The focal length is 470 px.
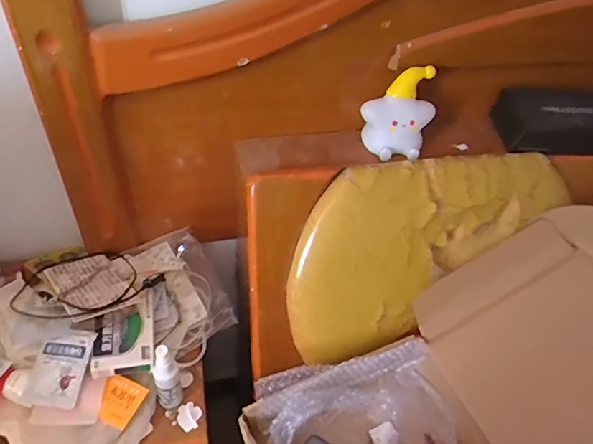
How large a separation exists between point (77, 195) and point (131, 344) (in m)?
0.244

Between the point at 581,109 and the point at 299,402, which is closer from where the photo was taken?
the point at 299,402

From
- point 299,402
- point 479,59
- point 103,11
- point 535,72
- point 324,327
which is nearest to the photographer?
point 103,11

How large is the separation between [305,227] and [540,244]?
1.165ft

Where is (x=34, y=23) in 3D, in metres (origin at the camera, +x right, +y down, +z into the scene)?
(-0.296, -0.224, 0.525)

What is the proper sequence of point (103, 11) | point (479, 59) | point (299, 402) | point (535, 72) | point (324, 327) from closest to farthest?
point (103, 11)
point (299, 402)
point (324, 327)
point (535, 72)
point (479, 59)

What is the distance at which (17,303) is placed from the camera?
2.207 ft

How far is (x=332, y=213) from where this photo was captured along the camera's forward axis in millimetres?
648

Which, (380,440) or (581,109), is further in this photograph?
(581,109)

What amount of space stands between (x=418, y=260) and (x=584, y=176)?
0.384 m

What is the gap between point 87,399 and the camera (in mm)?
603

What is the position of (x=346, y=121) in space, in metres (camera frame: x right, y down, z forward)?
(0.083, -0.168, 0.783)

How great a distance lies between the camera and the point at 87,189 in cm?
70.6

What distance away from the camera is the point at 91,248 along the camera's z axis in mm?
789

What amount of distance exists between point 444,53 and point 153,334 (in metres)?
0.764

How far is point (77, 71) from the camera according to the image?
0.574 metres

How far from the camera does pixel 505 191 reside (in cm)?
74.7

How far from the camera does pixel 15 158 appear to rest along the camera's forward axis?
2.322 feet

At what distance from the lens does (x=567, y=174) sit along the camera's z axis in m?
0.839

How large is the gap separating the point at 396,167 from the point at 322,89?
0.182 m

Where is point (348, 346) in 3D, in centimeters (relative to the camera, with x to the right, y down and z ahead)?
(7.9, 18.9, 72.0)

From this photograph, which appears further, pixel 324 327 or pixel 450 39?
pixel 450 39

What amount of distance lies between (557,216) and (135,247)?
0.661 metres
